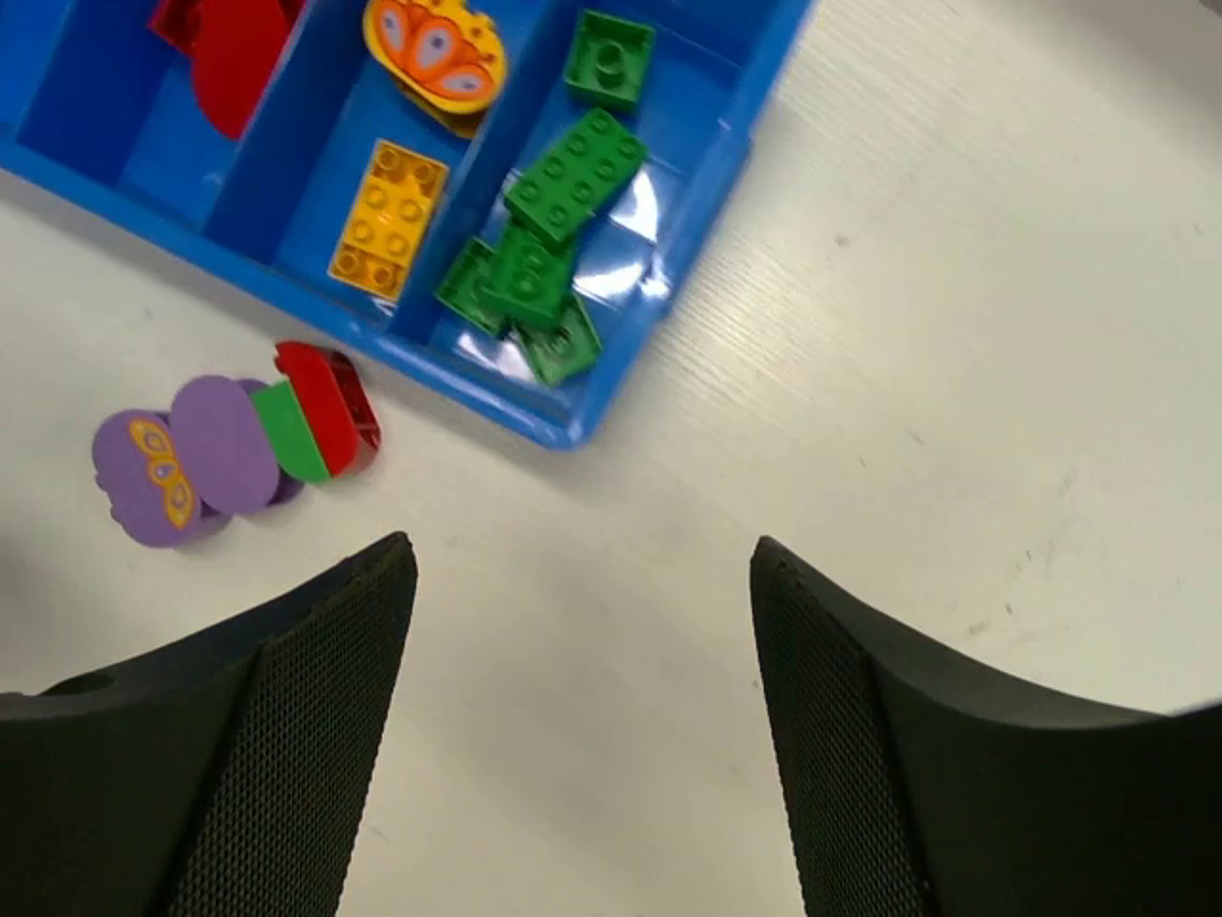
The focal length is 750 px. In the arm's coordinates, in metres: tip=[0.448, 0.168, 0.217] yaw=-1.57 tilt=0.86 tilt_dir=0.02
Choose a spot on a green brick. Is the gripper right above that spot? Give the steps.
Green brick: at (596, 157)
Where the gripper would land: (607, 493)
Gap right in the picture ≈ -0.006 m
Gap up in the picture ≈ 0.147 m
Picture right, in the arm's axes = (cos(yaw), sin(yaw)) = (cos(-1.57), sin(-1.57)) = (0.001, -1.000)
Picture up, in the arm's axes = (-sin(yaw), cos(yaw)) = (1.000, 0.001)
Move = gap right × picture right + gap up × picture up = -0.006 × (0.001, -1.000) + 0.147 × (1.000, 0.001) = (0.147, 0.006) m
Goal = tip + move = (0.448, 0.168) + (0.147, 0.006) = (0.595, 0.174) m
Length of the move = √(0.147² + 0.006²) = 0.147 m
Lined up (within 0.02 m)? 0.147 ≥ 0.02, so no
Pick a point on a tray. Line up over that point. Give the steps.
Tray: at (104, 125)
Where the gripper would land: (607, 493)
Gap right in the picture ≈ -0.220 m
Gap up in the picture ≈ 0.159 m
Picture right, in the arm's axes = (cos(yaw), sin(yaw)) = (cos(-1.57), sin(-1.57)) = (0.001, -1.000)
Picture up, in the arm's axes = (-sin(yaw), cos(yaw)) = (1.000, 0.001)
Move = gap right × picture right + gap up × picture up = -0.220 × (0.001, -1.000) + 0.159 × (1.000, 0.001) = (0.159, 0.220) m
Goal = tip + move = (0.448, 0.168) + (0.159, 0.220) = (0.607, 0.388) m
Length of the move = √(0.159² + 0.220²) = 0.271 m
Lined up before moving (within 0.02 m)? 0.271 ≥ 0.02, so no
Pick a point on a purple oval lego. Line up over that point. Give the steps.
Purple oval lego: at (231, 467)
Where the gripper would land: (607, 493)
Gap right in the picture ≈ -0.163 m
Gap up in the picture ≈ 0.011 m
Picture right, in the arm's axes = (cos(yaw), sin(yaw)) = (cos(-1.57), sin(-1.57)) = (0.001, -1.000)
Picture up, in the arm's axes = (-sin(yaw), cos(yaw)) = (1.000, 0.001)
Move = gap right × picture right + gap up × picture up = -0.163 × (0.001, -1.000) + 0.011 × (1.000, 0.001) = (0.011, 0.163) m
Goal = tip + move = (0.448, 0.168) + (0.011, 0.163) = (0.459, 0.331) m
Length of the move = √(0.011² + 0.163²) = 0.163 m
Lined up before moving (within 0.02 m)? 0.163 ≥ 0.02, so no
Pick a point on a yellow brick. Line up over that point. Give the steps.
Yellow brick: at (401, 190)
Where the gripper would land: (607, 493)
Gap right in the picture ≈ -0.090 m
Gap up in the picture ≈ 0.132 m
Picture right, in the arm's axes = (cos(yaw), sin(yaw)) = (cos(-1.57), sin(-1.57)) = (0.001, -1.000)
Picture up, in the arm's axes = (-sin(yaw), cos(yaw)) = (1.000, 0.001)
Move = gap right × picture right + gap up × picture up = -0.090 × (0.001, -1.000) + 0.132 × (1.000, 0.001) = (0.132, 0.090) m
Goal = tip + move = (0.448, 0.168) + (0.132, 0.090) = (0.580, 0.258) m
Length of the move = √(0.132² + 0.090²) = 0.160 m
Lined up before moving (within 0.02 m)? 0.160 ≥ 0.02, so no
